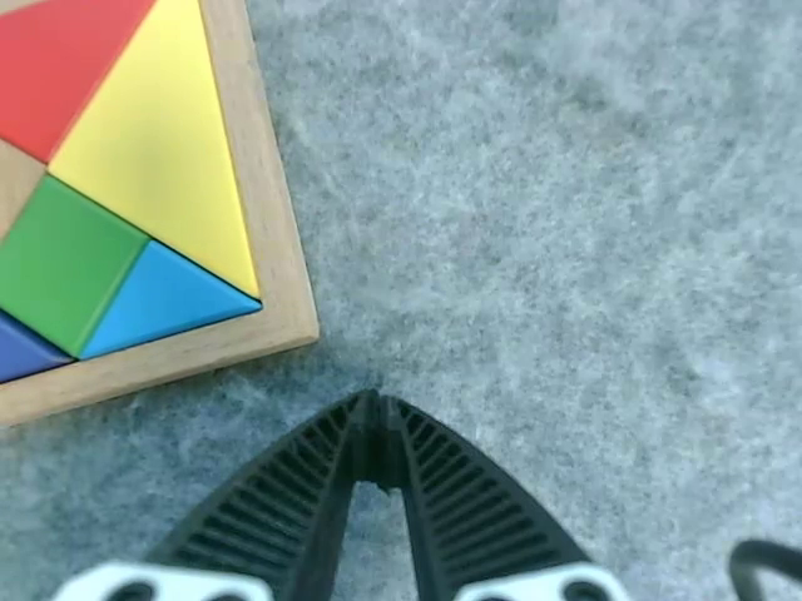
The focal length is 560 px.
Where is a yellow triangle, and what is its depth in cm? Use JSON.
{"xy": [145, 153], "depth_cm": 14.1}
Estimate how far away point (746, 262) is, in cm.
12.8
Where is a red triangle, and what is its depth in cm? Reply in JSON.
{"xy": [59, 44], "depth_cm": 15.0}
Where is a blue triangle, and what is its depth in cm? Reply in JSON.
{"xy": [168, 297], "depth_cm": 13.6}
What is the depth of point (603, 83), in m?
0.138
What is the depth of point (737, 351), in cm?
12.5
